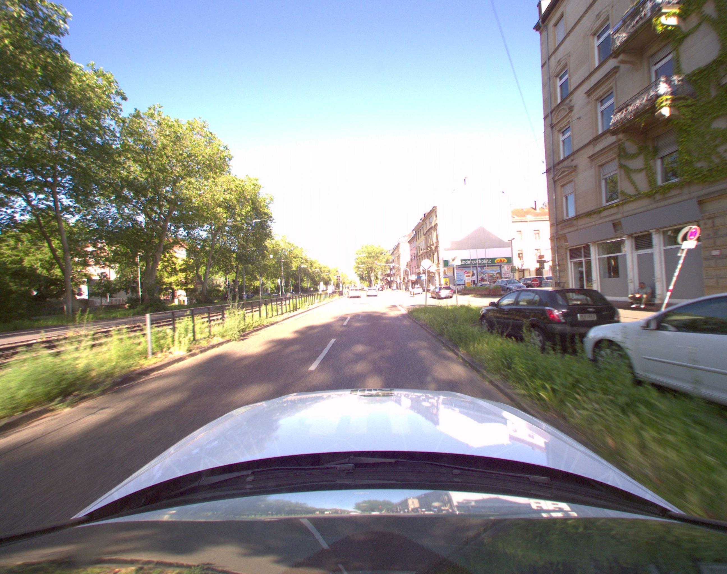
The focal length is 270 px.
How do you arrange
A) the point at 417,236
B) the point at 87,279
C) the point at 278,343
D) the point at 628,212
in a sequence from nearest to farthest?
the point at 278,343
the point at 628,212
the point at 87,279
the point at 417,236

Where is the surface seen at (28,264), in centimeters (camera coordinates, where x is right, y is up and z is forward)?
(-4435, 269, 3547)

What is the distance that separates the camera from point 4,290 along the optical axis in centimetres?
1688

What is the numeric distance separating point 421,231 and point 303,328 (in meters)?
51.6

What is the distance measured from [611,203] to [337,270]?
37.3 metres

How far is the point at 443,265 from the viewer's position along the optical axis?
43.4 m

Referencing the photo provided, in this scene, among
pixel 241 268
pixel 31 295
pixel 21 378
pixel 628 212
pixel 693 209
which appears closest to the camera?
pixel 21 378

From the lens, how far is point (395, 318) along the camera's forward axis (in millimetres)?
12902

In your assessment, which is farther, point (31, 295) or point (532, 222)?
point (532, 222)

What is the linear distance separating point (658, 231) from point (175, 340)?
17564 millimetres

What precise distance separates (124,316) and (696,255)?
34.7m

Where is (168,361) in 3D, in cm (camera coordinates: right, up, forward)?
(-400, -151, 543)

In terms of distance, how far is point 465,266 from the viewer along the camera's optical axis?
141 ft

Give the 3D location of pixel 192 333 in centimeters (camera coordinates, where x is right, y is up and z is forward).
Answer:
(-468, -128, 725)

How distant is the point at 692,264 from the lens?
403 inches

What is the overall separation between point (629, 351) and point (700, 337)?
2.85ft

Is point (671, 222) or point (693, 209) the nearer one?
point (693, 209)

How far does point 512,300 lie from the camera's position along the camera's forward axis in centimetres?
740

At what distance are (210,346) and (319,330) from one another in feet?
11.5

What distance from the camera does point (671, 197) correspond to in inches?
416

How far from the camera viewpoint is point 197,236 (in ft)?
135

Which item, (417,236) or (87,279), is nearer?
(87,279)

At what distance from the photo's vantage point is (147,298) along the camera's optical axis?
2620 centimetres
